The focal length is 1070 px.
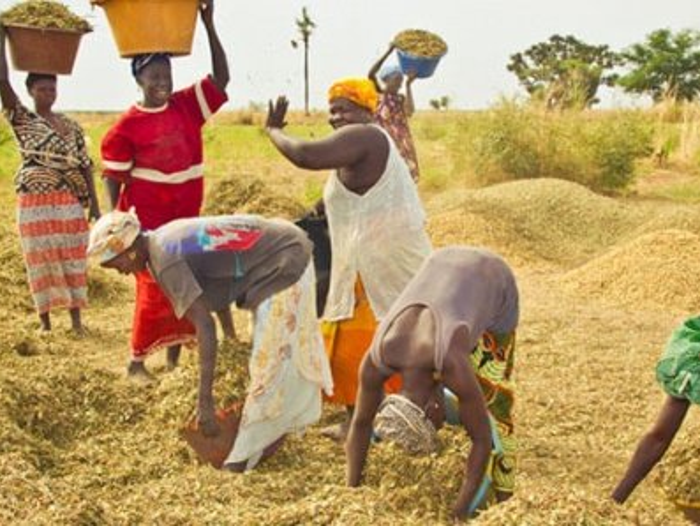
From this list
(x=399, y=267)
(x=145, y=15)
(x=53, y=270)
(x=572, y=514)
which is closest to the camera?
(x=572, y=514)

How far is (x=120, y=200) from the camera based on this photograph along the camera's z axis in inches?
190

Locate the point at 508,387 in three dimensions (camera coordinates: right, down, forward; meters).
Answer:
(0.50, 0.39, 3.34)

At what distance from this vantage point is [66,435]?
4.12m

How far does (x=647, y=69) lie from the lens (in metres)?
35.3

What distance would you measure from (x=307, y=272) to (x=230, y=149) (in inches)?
615

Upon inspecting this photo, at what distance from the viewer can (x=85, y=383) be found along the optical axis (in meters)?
4.42

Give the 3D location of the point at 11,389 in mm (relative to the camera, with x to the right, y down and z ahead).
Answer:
(-1312, 489, 4205)

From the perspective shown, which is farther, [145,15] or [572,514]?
[145,15]

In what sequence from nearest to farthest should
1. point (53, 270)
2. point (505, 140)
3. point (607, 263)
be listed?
1. point (53, 270)
2. point (607, 263)
3. point (505, 140)

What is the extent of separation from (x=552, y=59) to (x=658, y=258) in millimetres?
46397

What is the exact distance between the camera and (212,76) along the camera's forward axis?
488 centimetres

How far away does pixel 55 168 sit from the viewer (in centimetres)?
579

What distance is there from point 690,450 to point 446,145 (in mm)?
9686

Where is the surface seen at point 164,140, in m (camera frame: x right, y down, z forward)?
(-0.82, -0.54, 4.76)

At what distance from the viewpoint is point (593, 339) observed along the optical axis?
5.87 meters

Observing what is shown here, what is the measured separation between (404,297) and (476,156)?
30.2 ft

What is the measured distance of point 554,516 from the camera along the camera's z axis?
2.64 m

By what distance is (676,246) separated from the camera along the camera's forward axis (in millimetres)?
7294

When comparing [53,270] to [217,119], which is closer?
[53,270]

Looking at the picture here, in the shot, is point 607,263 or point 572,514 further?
point 607,263

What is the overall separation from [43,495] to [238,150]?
1585 centimetres

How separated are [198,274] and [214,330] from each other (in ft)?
1.12
